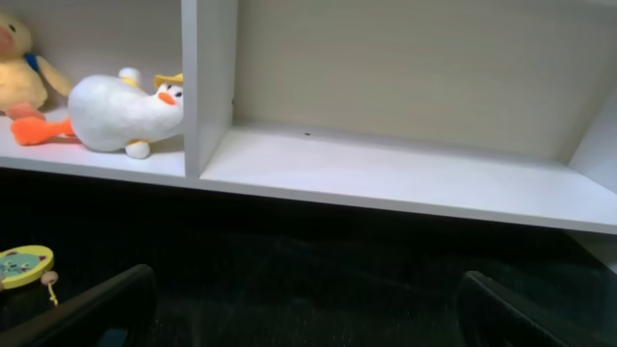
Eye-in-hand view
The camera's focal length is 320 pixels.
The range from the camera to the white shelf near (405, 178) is 14.2 inches.
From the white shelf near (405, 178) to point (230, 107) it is 9.5 inches.
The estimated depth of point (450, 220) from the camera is 17.9 inches.
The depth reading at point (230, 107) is 16.5 inches.
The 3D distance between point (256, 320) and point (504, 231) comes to 14.6 inches.
